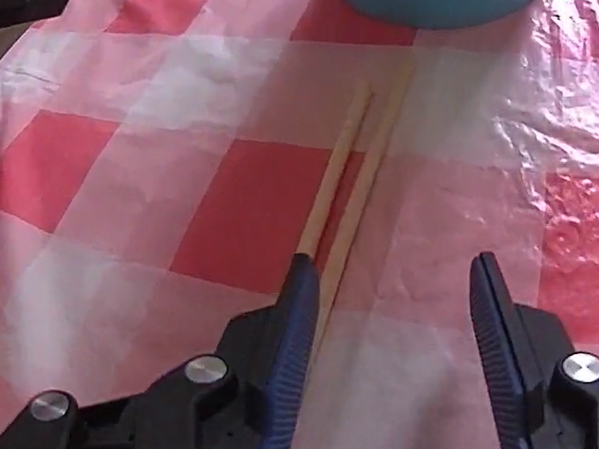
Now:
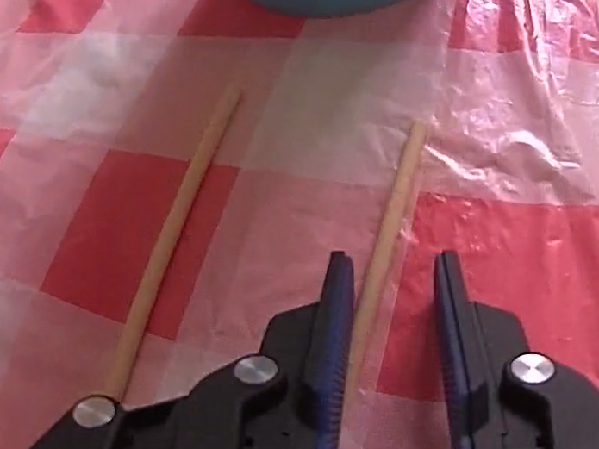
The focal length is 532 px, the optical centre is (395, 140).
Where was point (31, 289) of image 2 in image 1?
[156, 269]
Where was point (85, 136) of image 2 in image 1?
[205, 126]
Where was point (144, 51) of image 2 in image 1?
[256, 52]
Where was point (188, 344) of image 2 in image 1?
[348, 309]
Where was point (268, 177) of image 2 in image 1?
[407, 161]
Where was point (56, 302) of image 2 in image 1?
[188, 280]
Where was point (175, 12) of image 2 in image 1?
[283, 19]
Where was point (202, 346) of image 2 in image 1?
[365, 310]
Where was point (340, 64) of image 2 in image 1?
[457, 68]
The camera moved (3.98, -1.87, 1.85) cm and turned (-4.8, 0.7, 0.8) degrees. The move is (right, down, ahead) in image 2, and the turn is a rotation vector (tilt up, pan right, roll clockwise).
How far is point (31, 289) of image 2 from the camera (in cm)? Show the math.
In image 1: (156, 269)
Lens distortion: too large to triangulate
Depth by eye ~ 13.6 cm
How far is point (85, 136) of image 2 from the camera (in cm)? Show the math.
In image 1: (205, 126)
Lens distortion: too large to triangulate
Depth by eye ~ 17.2 cm
